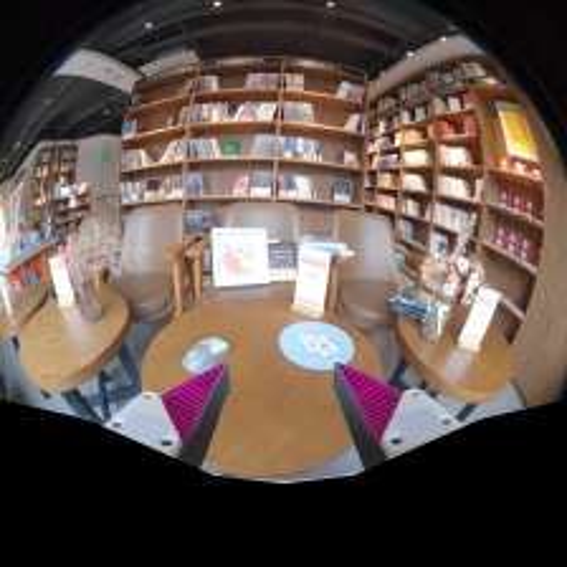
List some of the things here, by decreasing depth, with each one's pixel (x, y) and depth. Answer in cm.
- book: [239, 183]; 207.9 cm
- book: [342, 188]; 206.0 cm
- book: [231, 148]; 188.4 cm
- book: [130, 130]; 140.1 cm
- brown leather chair: [370, 279]; 130.9 cm
- brown leather chair: [279, 218]; 124.8 cm
- book: [282, 256]; 119.4 cm
- white framed picture: [239, 254]; 109.0 cm
- brown leather chair: [150, 279]; 107.6 cm
- white sign stand: [312, 284]; 68.4 cm
- glass vase: [434, 322]; 57.1 cm
- light blue mouse pad: [312, 345]; 56.8 cm
- computer mouse: [211, 350]; 47.0 cm

